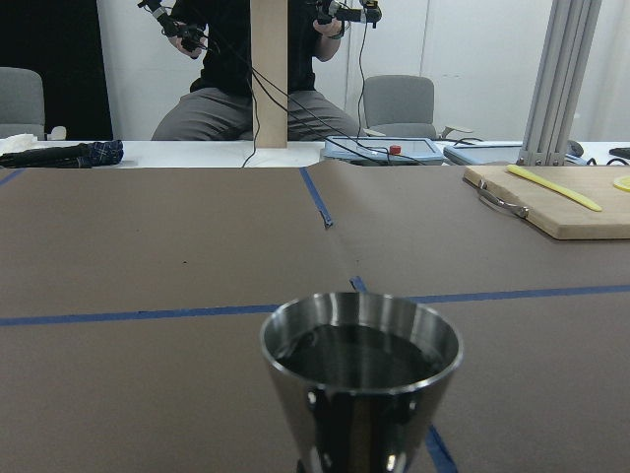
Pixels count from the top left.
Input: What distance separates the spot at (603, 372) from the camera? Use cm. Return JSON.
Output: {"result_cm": 28.7}
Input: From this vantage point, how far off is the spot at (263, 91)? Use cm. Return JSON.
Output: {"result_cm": 122.9}
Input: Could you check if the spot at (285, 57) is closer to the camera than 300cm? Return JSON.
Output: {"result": true}
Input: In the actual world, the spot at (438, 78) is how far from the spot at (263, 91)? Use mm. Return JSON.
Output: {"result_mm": 1686}
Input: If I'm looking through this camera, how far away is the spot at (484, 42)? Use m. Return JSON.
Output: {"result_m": 2.567}
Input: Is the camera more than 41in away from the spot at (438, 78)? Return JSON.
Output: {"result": true}
